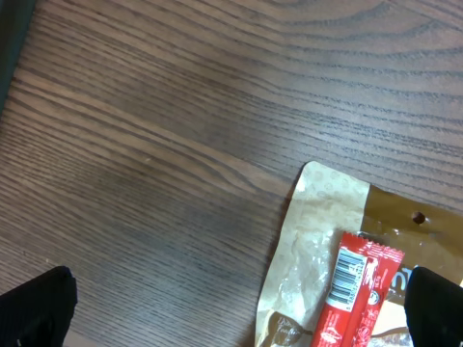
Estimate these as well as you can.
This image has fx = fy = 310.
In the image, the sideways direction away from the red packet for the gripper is left.
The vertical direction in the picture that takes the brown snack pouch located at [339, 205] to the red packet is down.
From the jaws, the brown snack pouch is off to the right as seen in the photo.
